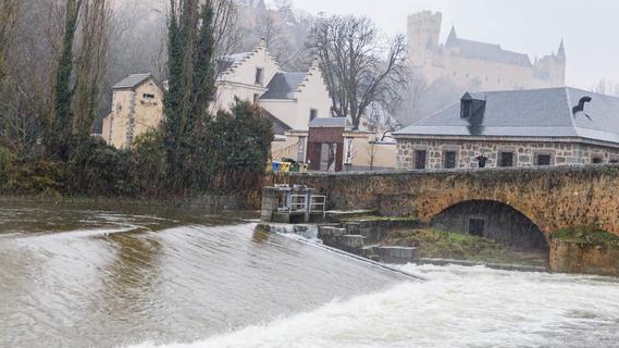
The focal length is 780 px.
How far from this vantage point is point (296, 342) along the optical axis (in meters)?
10.4

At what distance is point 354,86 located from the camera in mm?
47594

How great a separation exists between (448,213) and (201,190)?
8632 mm

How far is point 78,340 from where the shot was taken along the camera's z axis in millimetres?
9138

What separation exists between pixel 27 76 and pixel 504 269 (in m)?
21.7

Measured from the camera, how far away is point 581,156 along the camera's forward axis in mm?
27989

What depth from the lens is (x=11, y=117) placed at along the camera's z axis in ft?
94.3

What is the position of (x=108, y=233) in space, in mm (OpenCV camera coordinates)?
(-3634, 1063, 15224)

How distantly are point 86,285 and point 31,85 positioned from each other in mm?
23363

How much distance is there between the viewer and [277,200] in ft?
69.8

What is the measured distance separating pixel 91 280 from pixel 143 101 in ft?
94.8

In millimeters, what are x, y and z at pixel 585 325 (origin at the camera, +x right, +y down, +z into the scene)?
(4511, 2495, 12435)

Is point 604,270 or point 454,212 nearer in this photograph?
point 604,270

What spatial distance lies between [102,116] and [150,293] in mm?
36120

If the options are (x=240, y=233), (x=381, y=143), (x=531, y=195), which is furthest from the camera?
(x=381, y=143)

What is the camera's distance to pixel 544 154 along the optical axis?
28.8 m

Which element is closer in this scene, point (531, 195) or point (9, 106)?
point (531, 195)

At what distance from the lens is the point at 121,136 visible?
40.6 m

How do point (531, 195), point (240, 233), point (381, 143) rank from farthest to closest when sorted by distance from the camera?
point (381, 143) > point (531, 195) > point (240, 233)

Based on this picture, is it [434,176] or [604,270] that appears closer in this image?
[604,270]

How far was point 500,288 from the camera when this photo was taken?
53.6 ft

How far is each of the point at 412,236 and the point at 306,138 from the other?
19610mm

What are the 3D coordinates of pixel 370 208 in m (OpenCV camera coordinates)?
(1.98, 1.09, 25.00)
